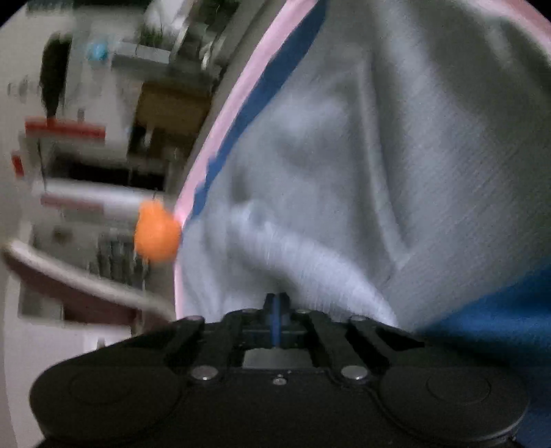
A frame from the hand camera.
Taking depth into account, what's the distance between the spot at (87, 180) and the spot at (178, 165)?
1.77m
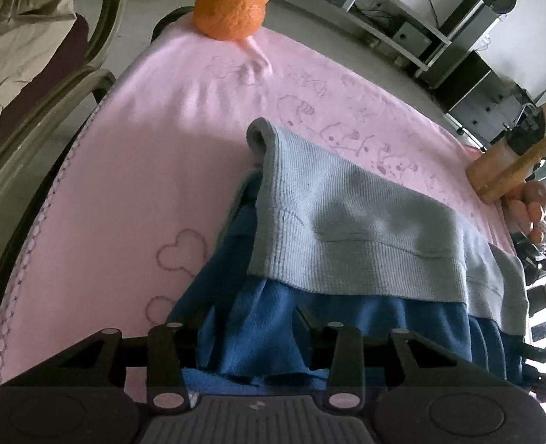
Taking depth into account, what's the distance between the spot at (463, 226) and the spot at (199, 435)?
0.32m
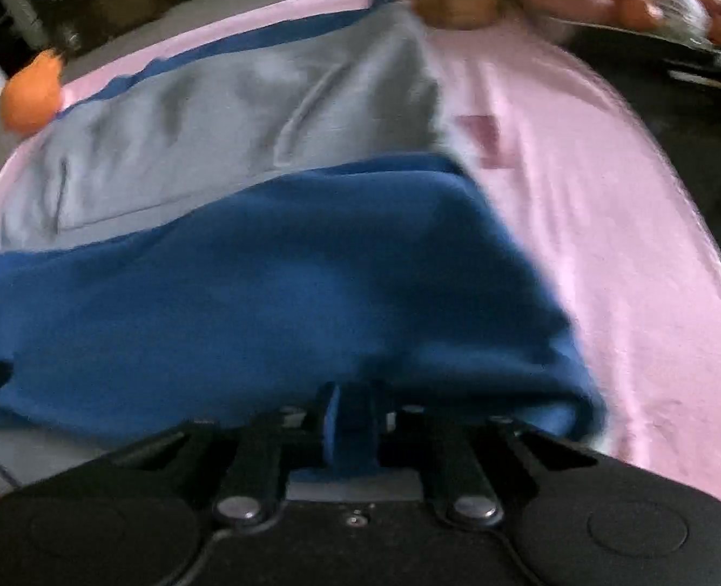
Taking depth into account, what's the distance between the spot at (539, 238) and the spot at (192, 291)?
0.18m
